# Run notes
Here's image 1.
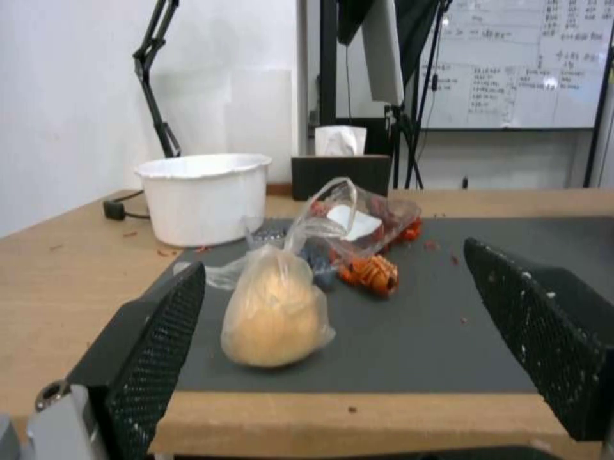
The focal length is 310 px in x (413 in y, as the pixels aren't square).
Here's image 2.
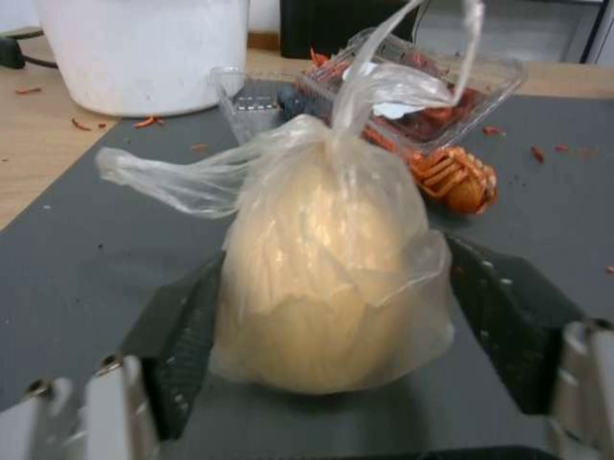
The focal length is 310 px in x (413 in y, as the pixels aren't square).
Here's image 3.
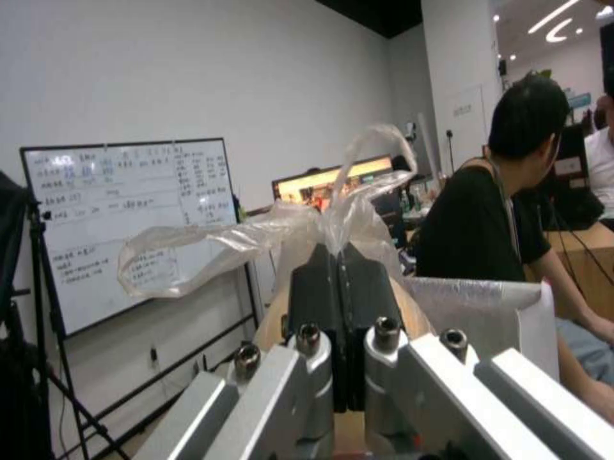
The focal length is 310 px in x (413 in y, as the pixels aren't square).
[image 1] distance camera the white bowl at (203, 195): 45.9 cm
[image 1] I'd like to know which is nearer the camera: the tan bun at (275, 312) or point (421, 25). The tan bun at (275, 312)
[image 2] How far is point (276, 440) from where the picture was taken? 10.9 cm
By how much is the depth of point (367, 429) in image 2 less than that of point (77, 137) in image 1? 72.5 cm
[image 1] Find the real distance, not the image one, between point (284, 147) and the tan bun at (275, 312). 58.9 cm
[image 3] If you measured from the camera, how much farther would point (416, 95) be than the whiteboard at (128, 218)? 334.2 cm
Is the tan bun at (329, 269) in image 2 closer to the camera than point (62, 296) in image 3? Yes
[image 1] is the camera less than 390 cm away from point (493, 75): Yes
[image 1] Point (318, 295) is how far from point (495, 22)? 272.9 cm
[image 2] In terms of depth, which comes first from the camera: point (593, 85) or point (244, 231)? Point (244, 231)
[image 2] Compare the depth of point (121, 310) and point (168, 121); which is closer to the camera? Point (121, 310)
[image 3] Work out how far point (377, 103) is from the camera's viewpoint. 548.8 cm
